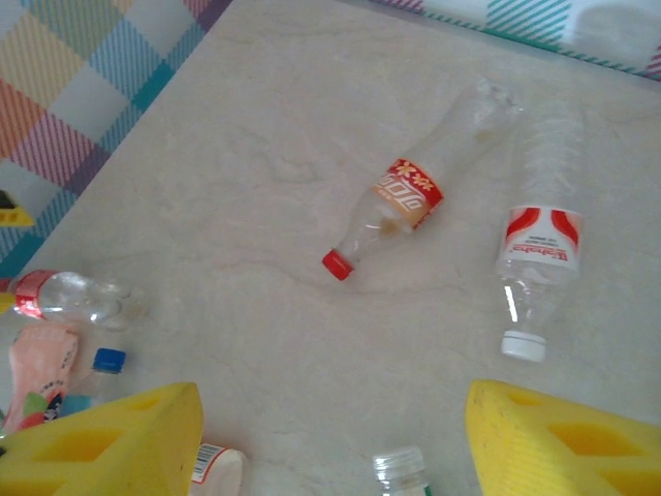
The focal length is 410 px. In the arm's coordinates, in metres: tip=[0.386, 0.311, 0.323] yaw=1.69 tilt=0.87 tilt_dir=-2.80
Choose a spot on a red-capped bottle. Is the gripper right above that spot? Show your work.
Red-capped bottle: at (408, 197)
Where the gripper would land: (419, 408)
Error right in the picture ≈ 0.010 m (measured in the arm's xy plane; from this camera angle, the point appears left of the landing spot)
Error up in the picture ≈ 0.180 m
Picture right, in the arm's axes = (cos(yaw), sin(yaw)) = (cos(1.69), sin(1.69)) = (-0.119, 0.993)
Picture up, in the arm's axes = (-sin(yaw), cos(yaw)) = (-0.993, -0.119)
Move = error right · picture right + error up · picture up = 0.010 · (-0.119, 0.993) + 0.180 · (-0.993, -0.119) = (-0.180, -0.011) m
New position = tip + move = (0.386, 0.311) + (-0.180, -0.011) = (0.206, 0.300) m
Distance to move = √((-0.180)² + (-0.011)²) = 0.180 m
Lined up (within 0.02 m)? 0.180 ≥ 0.02, so no
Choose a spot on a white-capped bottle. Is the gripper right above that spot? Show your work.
White-capped bottle: at (539, 259)
Where the gripper would land: (419, 408)
Error right in the picture ≈ 0.107 m
Error up in the picture ≈ 0.107 m
Picture right, in the arm's axes = (cos(yaw), sin(yaw)) = (cos(1.69), sin(1.69)) = (-0.119, 0.993)
Picture up, in the arm's axes = (-sin(yaw), cos(yaw)) = (-0.993, -0.119)
Move = error right · picture right + error up · picture up = 0.107 · (-0.119, 0.993) + 0.107 · (-0.993, -0.119) = (-0.119, 0.094) m
New position = tip + move = (0.386, 0.311) + (-0.119, 0.094) = (0.267, 0.405) m
Distance to move = √((-0.119)² + 0.094²) = 0.152 m
Lined up (within 0.02 m)? 0.152 ≥ 0.02, so no
